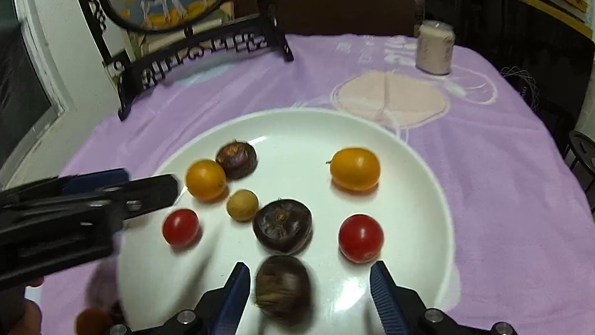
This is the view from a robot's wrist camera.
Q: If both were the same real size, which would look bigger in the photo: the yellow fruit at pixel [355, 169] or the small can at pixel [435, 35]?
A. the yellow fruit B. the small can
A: A
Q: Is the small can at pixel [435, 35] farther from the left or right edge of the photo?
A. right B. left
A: B
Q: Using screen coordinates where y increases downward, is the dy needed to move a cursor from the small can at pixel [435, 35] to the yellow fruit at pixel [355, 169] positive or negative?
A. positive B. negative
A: A
